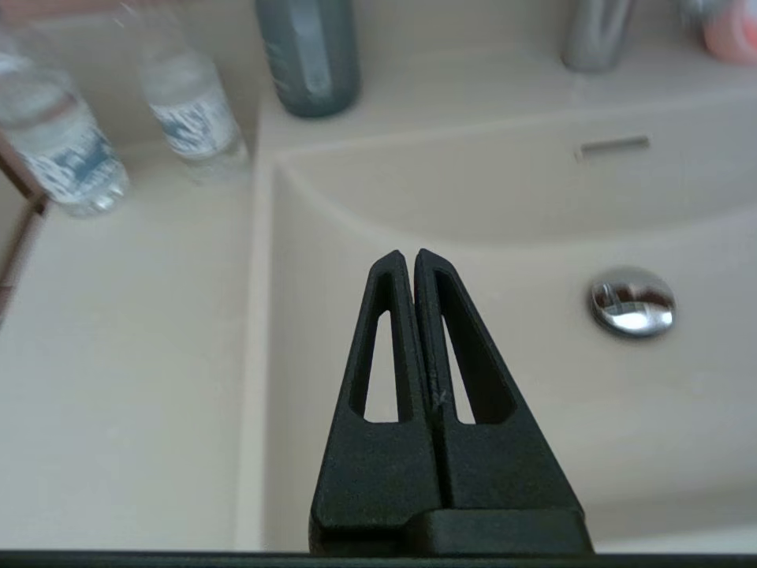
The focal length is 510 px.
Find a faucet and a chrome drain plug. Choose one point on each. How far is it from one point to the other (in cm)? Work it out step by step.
Faucet: at (596, 34), depth ≈ 42.4 cm
Chrome drain plug: at (632, 302), depth ≈ 43.2 cm
Gap across the image ≈ 22.8 cm
Depth gap = 43.2 − 42.4 = 0.8 cm
Straight-line distance = √(gap across the image² + depth gap²) = √(22.8² + 0.8²) = 22.8 cm
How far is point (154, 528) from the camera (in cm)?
31.5
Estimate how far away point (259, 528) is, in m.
0.240
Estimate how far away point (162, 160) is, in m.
0.529
